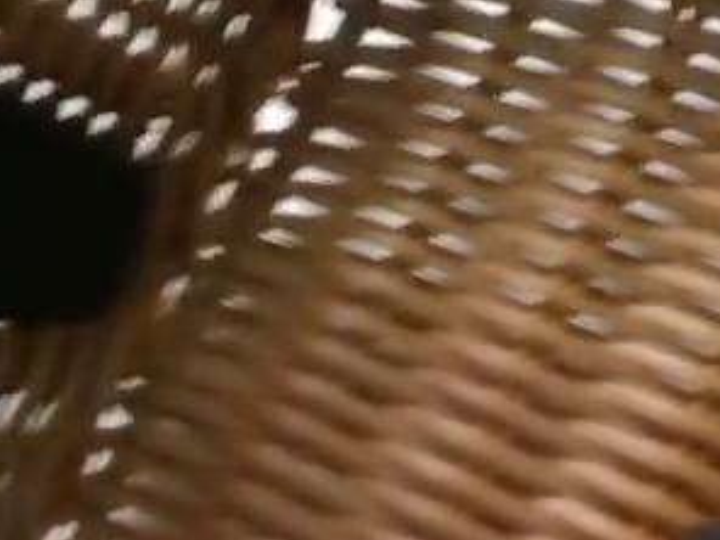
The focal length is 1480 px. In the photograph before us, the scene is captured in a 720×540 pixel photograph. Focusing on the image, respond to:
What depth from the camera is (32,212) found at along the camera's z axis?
184 mm

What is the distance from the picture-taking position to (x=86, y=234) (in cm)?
19.4

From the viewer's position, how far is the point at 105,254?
199 mm

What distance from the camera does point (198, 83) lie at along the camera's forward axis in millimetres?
228

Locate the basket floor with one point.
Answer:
(509, 334)

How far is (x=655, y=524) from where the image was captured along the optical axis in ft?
0.654

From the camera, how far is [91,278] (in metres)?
0.199

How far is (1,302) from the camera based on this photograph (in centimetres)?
18.6

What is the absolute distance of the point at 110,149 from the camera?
19.7 cm
